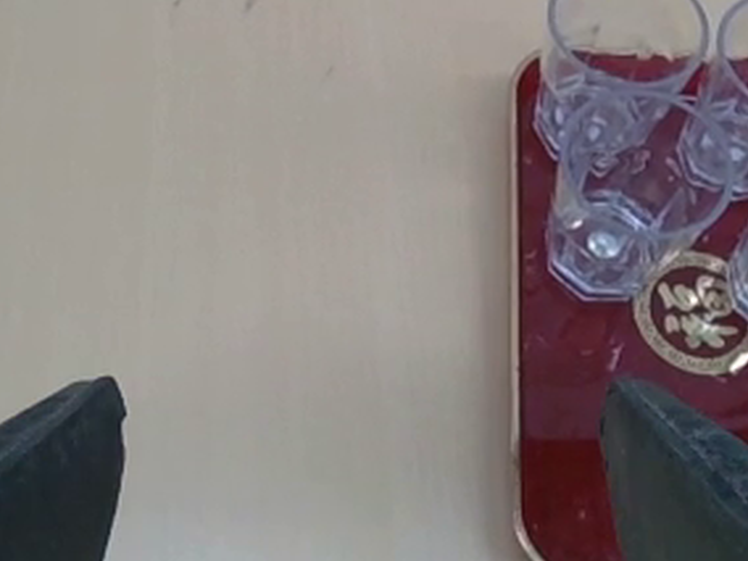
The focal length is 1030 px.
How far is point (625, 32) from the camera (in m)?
0.482
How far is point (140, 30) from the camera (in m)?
0.462
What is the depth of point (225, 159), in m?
0.436
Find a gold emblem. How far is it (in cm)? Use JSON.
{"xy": [691, 322], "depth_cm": 41.5}
